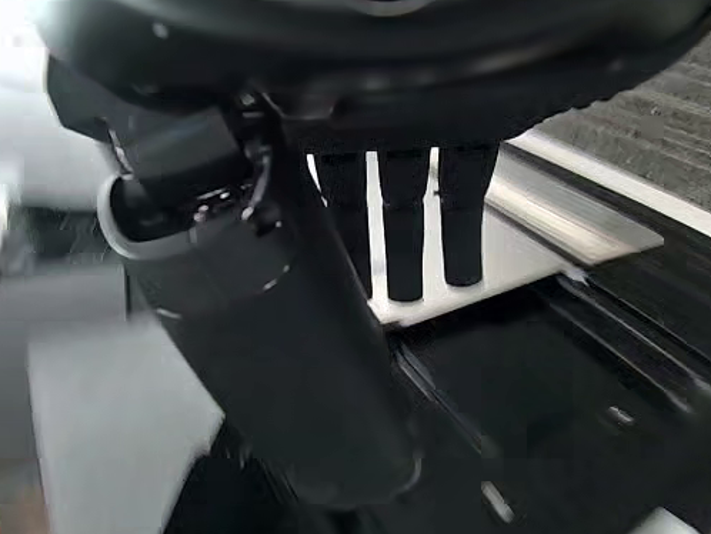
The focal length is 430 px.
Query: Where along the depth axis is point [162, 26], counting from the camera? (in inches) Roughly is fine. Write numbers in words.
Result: Two inches
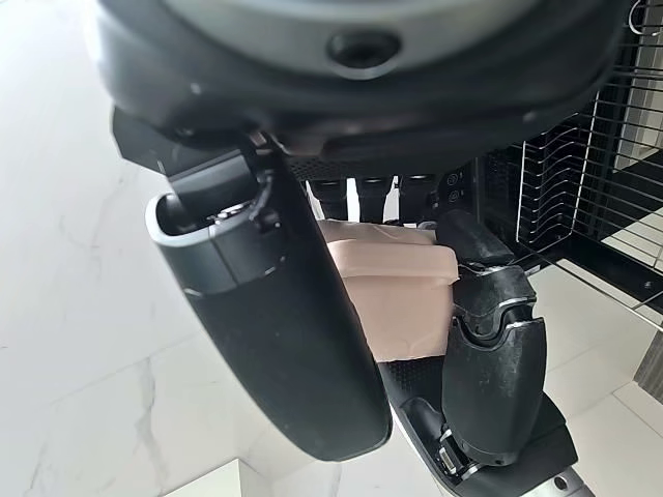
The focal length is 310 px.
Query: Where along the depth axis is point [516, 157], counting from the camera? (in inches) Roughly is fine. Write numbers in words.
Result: Seventeen inches
